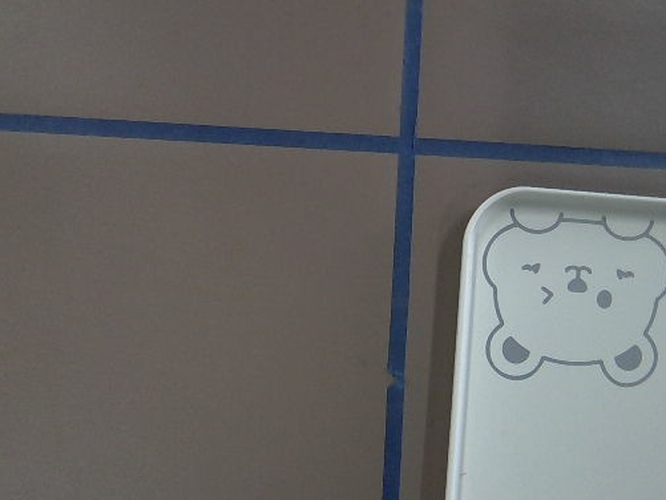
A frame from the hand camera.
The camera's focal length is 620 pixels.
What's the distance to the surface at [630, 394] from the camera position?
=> Around 0.362 metres
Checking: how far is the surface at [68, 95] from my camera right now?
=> Around 0.352 metres
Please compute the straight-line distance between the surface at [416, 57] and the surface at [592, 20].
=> Around 0.107 metres
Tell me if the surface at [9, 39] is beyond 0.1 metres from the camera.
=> Yes
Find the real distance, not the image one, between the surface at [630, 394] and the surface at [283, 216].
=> Around 0.228 metres
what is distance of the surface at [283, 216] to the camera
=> Around 0.357 metres
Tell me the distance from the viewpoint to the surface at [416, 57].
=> Around 0.366 metres
